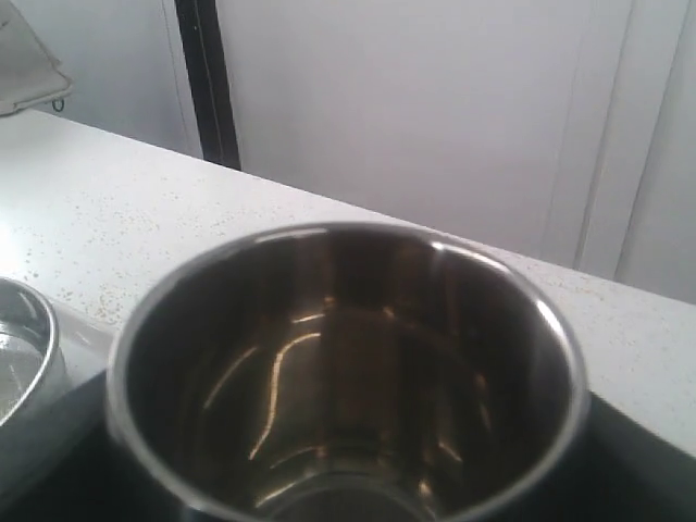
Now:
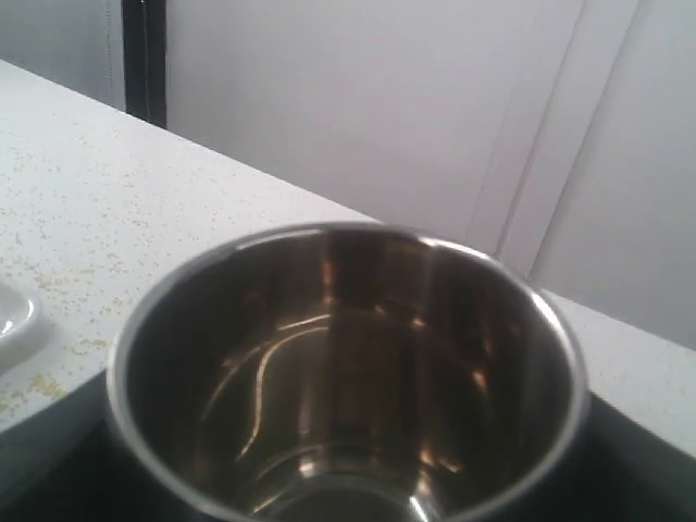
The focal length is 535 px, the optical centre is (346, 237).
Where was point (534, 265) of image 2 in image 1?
[622, 256]
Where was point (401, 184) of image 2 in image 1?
[471, 187]
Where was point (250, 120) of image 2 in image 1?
[315, 145]
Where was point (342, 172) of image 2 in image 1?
[409, 183]
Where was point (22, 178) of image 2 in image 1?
[129, 248]
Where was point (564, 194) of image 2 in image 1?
[645, 176]
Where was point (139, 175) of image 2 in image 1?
[227, 228]
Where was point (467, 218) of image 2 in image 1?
[543, 212]
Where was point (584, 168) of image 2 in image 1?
[663, 147]
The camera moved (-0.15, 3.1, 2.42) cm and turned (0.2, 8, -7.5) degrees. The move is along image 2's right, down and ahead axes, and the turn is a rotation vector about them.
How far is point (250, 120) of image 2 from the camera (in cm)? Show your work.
In image 1: (315, 145)
Lens distortion: small
Corrected for the turn = (315, 145) rotated by (-0.2, -8, 7.5) degrees = (252, 137)
Parallax in y = 137 - 120 = 17 px
Pixels from centre = 137 - 237 = -100 px
Depth = (focal length * move down - pixels from centre * move ahead) / parallax = (535 * 3.1 - (-100) * 2.42) / 17 = (1658.5 - (-242)) / 17 = 1900.5 / 17 = 111.8 cm
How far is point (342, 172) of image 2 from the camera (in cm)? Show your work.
In image 1: (409, 183)
Lens distortion: small
Corrected for the turn = (409, 183) rotated by (-0.2, -8, 7.5) degrees = (341, 189)
Parallax in y = 189 - 172 = 17 px
Pixels from centre = 189 - 237 = -48 px
Depth = (focal length * move down - pixels from centre * move ahead) / parallax = (535 * 3.1 - (-48) * 2.42) / 17 = (1658.5 - (-116.16)) / 17 = 1774.66 / 17 = 104.4 cm
